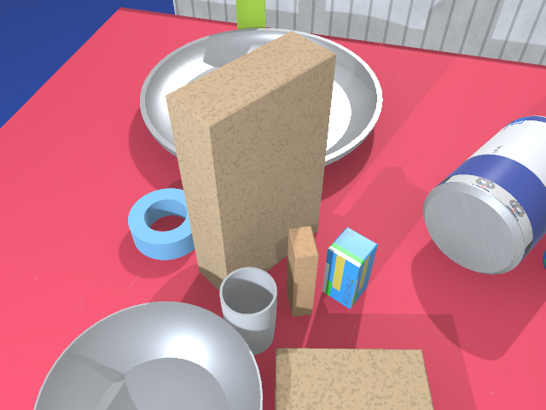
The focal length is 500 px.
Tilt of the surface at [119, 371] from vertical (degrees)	47 degrees
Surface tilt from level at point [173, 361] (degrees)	2 degrees
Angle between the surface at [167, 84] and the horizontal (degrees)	33 degrees
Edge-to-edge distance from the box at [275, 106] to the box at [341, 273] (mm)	36 millimeters
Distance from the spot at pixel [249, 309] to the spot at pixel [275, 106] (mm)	143 millimeters
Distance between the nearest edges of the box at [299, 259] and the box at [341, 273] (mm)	11 millimeters
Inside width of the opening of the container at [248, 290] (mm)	30 millimeters
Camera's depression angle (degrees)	48 degrees
